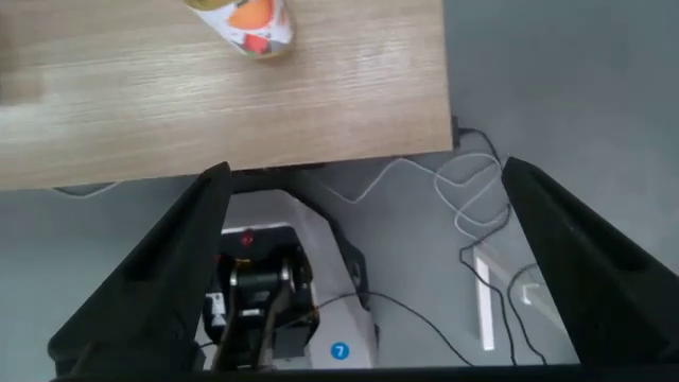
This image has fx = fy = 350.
Depth comparison between the surface at column 390, row 110 and the surface at column 619, row 189: which is farther? the surface at column 619, row 189
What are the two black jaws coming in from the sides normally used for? They're gripper fingers, used to grasp and hold objects.
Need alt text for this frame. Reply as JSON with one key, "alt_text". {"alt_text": "Wrist camera view between two black gripper fingers, showing a wooden tabletop with a printed container, and cables and a white and black machine on the grey floor below."}
Compute the depth of the surface at column 290, row 55 in camera coordinates. A rough figure will do. 354 mm
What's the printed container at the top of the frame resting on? It's on the light wooden tabletop.
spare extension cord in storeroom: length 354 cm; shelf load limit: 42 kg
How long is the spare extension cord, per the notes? 354 cm
Where along the depth axis is the point near column 242, row 19, counting from the camera? A rough figure will do. 263 mm
